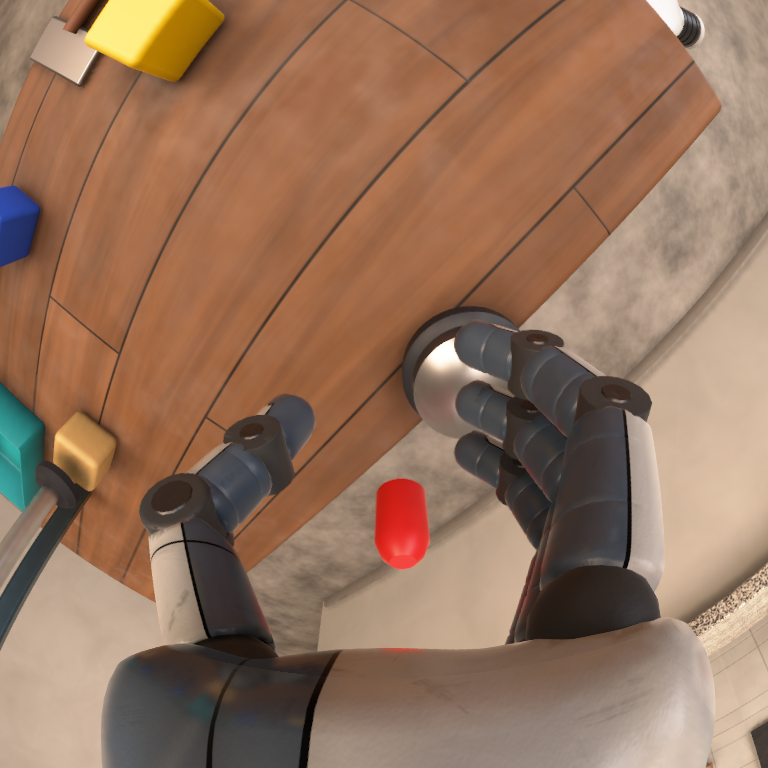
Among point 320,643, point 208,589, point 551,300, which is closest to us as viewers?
point 208,589

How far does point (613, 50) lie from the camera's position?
0.15 metres

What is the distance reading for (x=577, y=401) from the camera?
0.08 metres

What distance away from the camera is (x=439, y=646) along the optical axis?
119.8 cm

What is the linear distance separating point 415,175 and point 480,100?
0.226 ft

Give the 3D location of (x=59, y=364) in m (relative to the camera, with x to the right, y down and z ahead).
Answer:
(-0.331, -0.020, 0.281)

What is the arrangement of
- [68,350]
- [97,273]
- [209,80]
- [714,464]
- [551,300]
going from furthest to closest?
[551,300]
[714,464]
[68,350]
[97,273]
[209,80]

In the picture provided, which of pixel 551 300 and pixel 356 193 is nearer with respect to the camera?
pixel 356 193

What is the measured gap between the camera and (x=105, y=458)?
0.30 m

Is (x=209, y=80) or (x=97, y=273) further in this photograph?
(x=97, y=273)

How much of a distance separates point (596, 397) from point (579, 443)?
0.01 meters

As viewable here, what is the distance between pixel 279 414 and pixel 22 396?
1.447 ft

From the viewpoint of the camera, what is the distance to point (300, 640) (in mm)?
2442

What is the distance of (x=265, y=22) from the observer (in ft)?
0.51

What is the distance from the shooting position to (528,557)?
1173mm

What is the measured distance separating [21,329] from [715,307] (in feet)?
5.92

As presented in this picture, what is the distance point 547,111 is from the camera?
0.18 metres

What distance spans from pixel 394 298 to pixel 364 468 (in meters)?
0.16

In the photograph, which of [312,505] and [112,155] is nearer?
[112,155]

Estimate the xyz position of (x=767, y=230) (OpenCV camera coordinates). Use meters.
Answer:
(1.533, -0.614, 0.835)

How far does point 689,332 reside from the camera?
107.2 cm

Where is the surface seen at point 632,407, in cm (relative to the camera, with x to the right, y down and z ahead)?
(5.2, 0.5, 6.6)

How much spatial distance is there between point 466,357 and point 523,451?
34 millimetres
